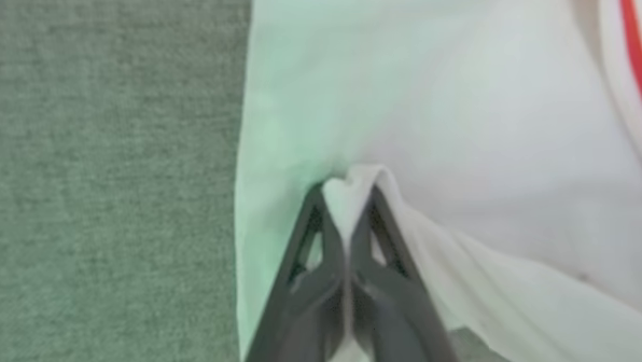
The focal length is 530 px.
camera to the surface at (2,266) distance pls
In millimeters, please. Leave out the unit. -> 90
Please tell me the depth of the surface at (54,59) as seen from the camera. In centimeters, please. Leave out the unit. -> 7.6
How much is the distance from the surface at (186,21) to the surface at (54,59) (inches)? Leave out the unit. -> 0.8
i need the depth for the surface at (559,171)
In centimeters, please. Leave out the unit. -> 9.4
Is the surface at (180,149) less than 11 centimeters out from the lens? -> yep
